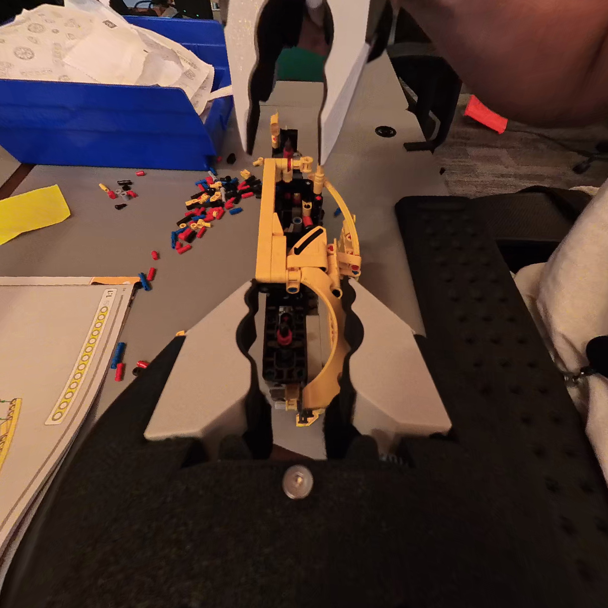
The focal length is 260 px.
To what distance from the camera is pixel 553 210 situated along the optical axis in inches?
14.35

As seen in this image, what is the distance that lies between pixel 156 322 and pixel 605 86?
1.569 feet

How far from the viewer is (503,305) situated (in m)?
0.245

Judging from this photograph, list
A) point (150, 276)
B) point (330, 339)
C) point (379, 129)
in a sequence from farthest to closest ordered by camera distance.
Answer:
point (379, 129) → point (150, 276) → point (330, 339)

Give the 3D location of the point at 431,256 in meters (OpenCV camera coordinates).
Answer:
(0.137, -0.051, 0.275)

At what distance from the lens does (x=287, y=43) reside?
0.593 feet

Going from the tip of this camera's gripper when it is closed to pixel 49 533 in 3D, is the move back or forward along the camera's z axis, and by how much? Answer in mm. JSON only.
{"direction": "back", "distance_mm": 107}

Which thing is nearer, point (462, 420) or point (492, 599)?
point (492, 599)

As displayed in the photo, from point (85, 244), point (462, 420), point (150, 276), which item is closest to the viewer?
point (462, 420)

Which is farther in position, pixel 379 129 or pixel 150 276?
pixel 379 129

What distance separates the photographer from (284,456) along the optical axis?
0.197 metres

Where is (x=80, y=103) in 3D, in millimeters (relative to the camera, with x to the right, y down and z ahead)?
(-250, -225, 285)

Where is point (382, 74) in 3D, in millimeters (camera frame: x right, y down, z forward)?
(166, -485, 540)

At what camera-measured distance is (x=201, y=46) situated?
0.390 meters

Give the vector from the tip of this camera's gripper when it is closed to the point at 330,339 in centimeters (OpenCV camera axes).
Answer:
(1.4, 3.3, -2.0)

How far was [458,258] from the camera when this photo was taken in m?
0.273

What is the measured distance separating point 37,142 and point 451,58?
49.4 centimetres

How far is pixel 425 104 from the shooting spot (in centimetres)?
77.9

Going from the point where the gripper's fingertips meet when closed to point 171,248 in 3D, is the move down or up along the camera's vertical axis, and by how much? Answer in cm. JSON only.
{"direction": "up", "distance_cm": 4.9}

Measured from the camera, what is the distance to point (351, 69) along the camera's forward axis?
148 mm

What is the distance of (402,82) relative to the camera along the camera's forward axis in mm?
1083

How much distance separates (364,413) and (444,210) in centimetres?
32.0

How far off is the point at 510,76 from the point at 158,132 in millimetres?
380

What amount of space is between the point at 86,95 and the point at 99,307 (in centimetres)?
23.4

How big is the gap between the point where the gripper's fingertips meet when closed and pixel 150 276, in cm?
20.0

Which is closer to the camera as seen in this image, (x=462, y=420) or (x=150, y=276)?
(x=462, y=420)

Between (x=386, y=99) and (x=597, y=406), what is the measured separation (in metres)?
0.551
